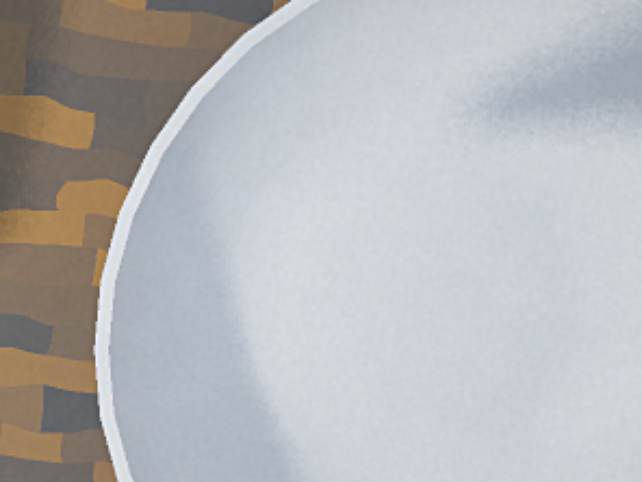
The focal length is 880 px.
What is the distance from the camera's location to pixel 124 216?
180mm

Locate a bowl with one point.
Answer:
(469, 309)

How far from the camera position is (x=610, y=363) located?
9.93 inches

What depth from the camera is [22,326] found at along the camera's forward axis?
8.19 inches

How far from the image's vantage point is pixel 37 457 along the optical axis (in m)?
0.213

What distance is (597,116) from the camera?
23.5 cm
